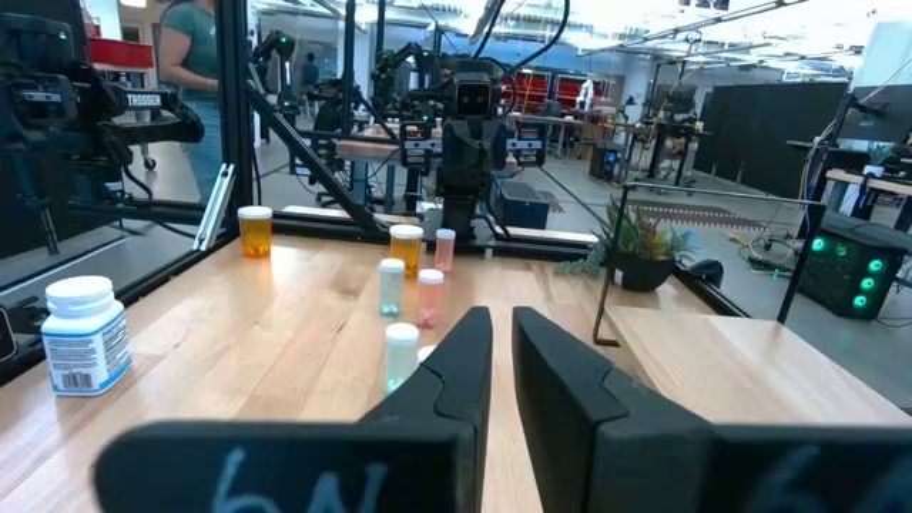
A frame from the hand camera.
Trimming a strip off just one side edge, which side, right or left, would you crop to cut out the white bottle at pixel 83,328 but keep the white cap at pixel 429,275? left
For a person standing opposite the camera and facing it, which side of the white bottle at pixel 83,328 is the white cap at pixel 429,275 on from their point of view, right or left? left
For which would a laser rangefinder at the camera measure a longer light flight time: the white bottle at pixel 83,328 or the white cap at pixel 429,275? the white cap
